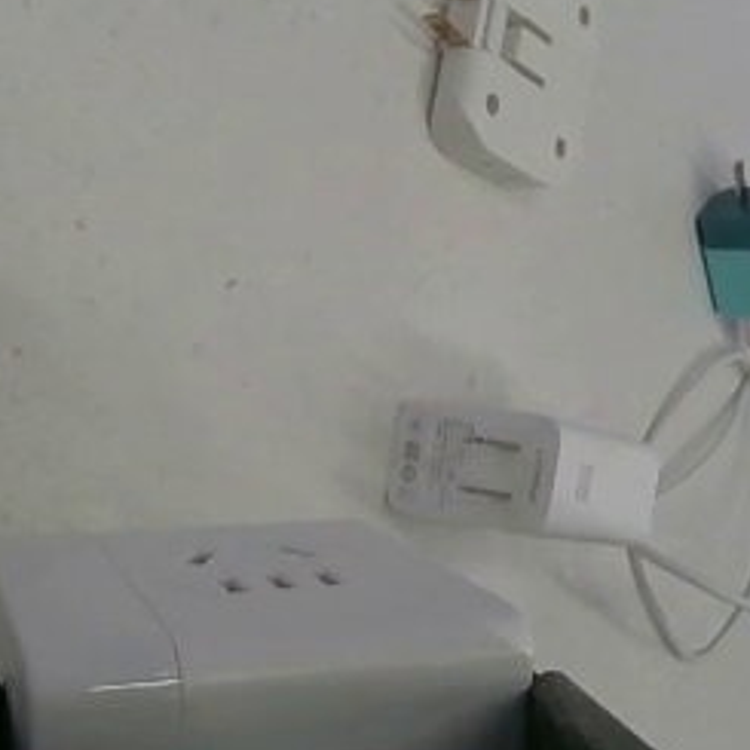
Pushing the socket leftward: does that bring it nearer the image centre? -> no
Project the centers of the white charger and the socket onto the image's horizontal axis. Which end of the resulting interval, left or right, comes from the socket? -> left
Calling sorted(objects, key=lambda o: o.y) on pixel coordinates with y pointing down, which is first, the white charger or the socket? -> the white charger
Printing this photo line by line beginning at the top, would the white charger start printing later than the flat white adapter? -> yes
Suppose the picture is shown in a mirror. Does the flat white adapter then appear on the right? -> no
